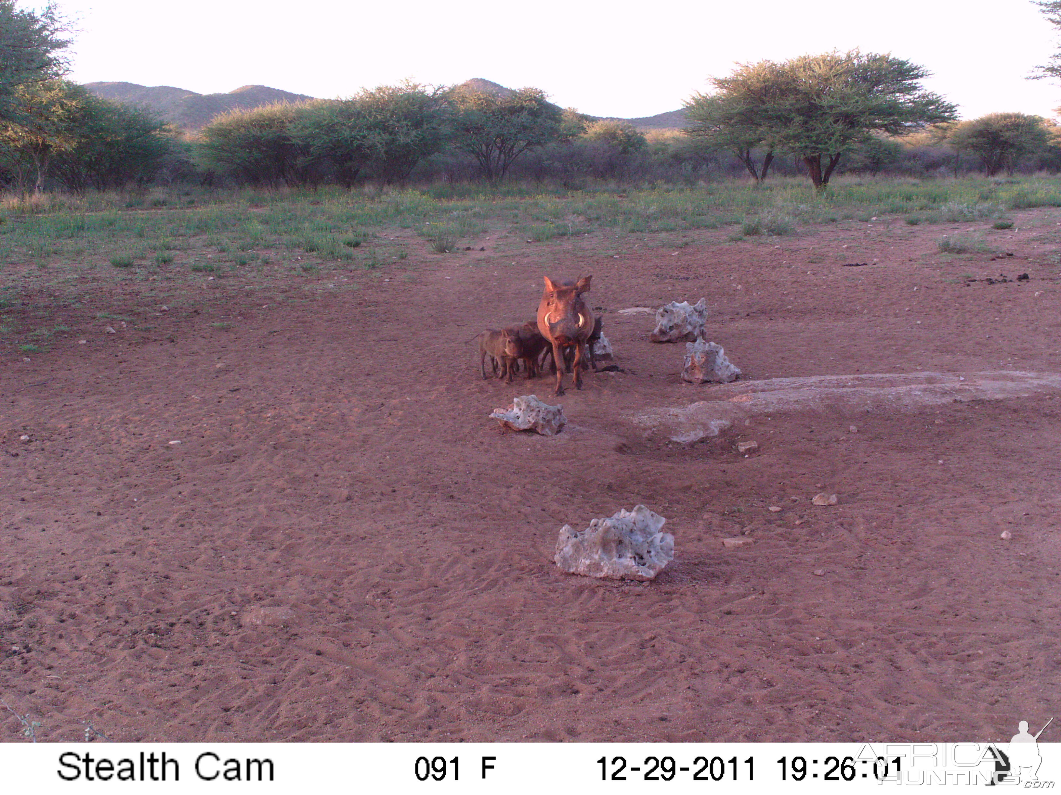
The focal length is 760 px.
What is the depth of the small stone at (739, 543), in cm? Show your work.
Endpoints: (722, 543), (753, 540)
Physical span ≈ 18.5 cm
Span in the image = sqrt((753 - 722)^2 + (543 - 540)^2) = 31 px
Distance = focal length * physical span / span in the image = 760 * 18.5 / 31 = 453.5 cm
